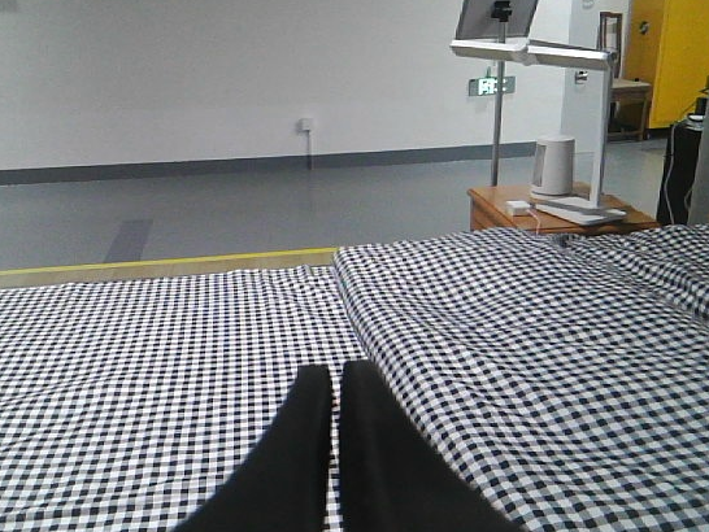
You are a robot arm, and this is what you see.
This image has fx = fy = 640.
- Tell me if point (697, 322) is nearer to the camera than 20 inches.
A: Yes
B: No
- B
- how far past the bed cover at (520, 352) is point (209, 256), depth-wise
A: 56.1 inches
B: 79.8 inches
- B
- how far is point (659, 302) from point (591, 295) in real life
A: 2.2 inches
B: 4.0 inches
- B
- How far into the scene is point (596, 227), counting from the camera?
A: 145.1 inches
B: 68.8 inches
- B
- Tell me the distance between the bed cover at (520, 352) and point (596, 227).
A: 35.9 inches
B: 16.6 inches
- A
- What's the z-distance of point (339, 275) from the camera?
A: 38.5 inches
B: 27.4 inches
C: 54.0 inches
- C
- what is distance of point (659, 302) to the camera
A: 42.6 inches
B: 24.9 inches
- A
